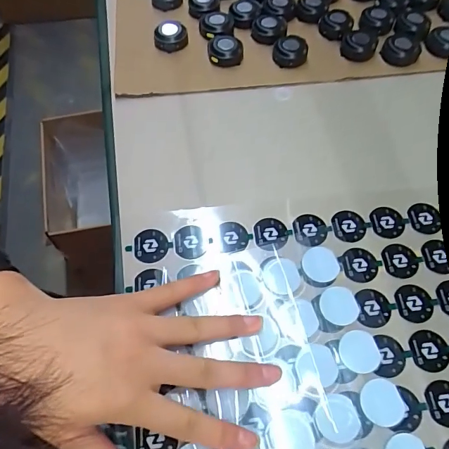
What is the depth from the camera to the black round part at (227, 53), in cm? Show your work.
Edge pixels: (207, 51), (243, 51)
Real size across the view ~ 3.1 cm
Size in pixels = 243 - 207 = 36 px
Focal length ~ 400 px
Distance = focal length * real size / size in pixels = 400 * 3.1 / 36 = 34.4 cm
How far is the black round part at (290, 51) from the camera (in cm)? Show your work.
Edge pixels: (272, 51), (308, 51)
Real size across the view ~ 3.1 cm
Size in pixels = 308 - 272 = 36 px
Distance = focal length * real size / size in pixels = 400 * 3.1 / 36 = 34.4 cm
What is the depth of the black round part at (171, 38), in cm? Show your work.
Edge pixels: (153, 37), (188, 37)
Real size across the view ~ 3.1 cm
Size in pixels = 188 - 153 = 35 px
Distance = focal length * real size / size in pixels = 400 * 3.1 / 35 = 35.4 cm
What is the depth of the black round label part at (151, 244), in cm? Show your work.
Edge pixels: (133, 246), (169, 246)
Real size across the view ~ 2.4 cm
Size in pixels = 169 - 133 = 36 px
Distance = focal length * real size / size in pixels = 400 * 2.4 / 36 = 26.7 cm
